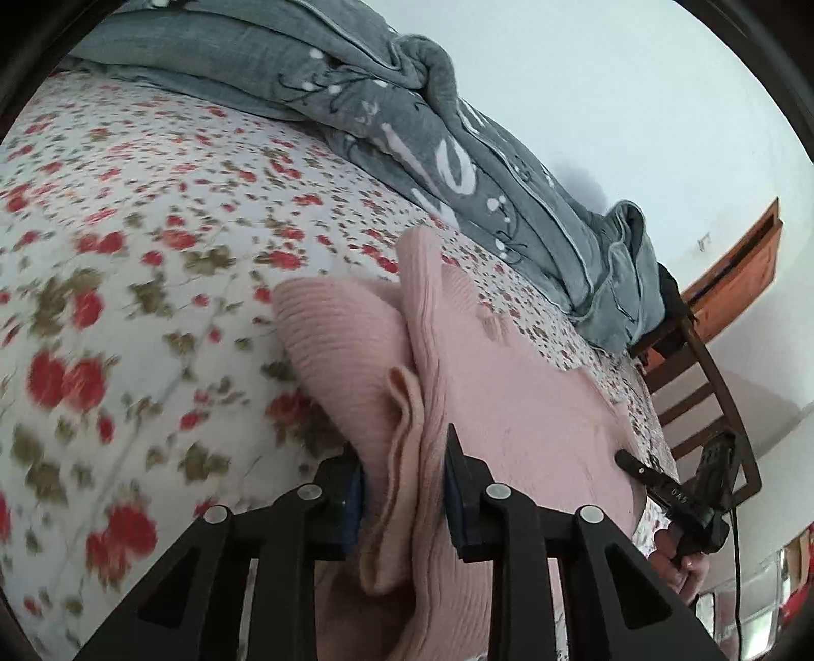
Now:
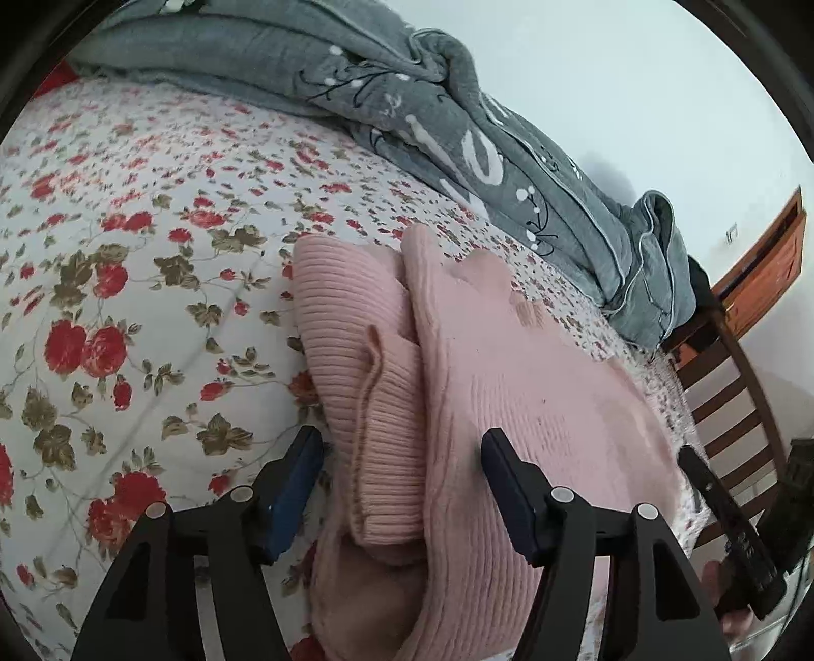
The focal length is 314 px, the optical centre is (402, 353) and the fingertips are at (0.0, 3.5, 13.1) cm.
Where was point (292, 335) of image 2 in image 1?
[266, 361]
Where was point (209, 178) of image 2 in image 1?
[182, 192]
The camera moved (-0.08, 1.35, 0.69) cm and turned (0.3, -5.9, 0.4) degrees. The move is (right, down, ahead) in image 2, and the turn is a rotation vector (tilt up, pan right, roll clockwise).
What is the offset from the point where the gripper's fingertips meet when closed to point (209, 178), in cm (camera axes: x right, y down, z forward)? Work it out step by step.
Same point in image 1: (182, 192)
Lens distortion: too large to triangulate
Estimated depth ≈ 16.2 cm
Right of the camera ≈ -13.4 cm
Down from the camera ≈ -12.2 cm
Offset = (right, down, depth) - fingertips = (-13.4, -12.2, 16.2) - (0.0, 3.5, 13.1) = (-13.4, -15.7, 3.1) cm
Between the fingers? no
